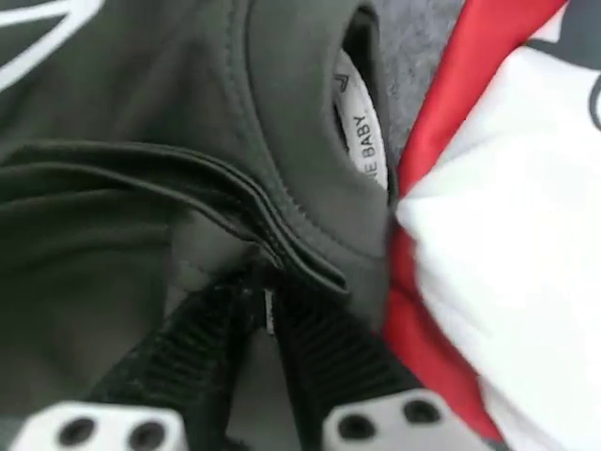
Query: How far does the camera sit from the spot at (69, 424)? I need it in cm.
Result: The spot at (69, 424) sits 7.2 cm from the camera.
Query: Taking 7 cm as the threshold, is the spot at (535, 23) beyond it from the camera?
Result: yes
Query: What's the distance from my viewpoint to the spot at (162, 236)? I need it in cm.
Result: In this image, the depth of the spot at (162, 236) is roughly 12.2 cm.
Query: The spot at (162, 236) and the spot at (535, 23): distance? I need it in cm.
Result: Taking depth into account, the spot at (162, 236) and the spot at (535, 23) are 11.6 cm apart.
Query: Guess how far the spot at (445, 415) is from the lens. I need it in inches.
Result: The distance from the camera to the spot at (445, 415) is 3.0 in.
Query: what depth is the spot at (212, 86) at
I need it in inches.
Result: In this image, the depth of the spot at (212, 86) is roughly 4.3 in.
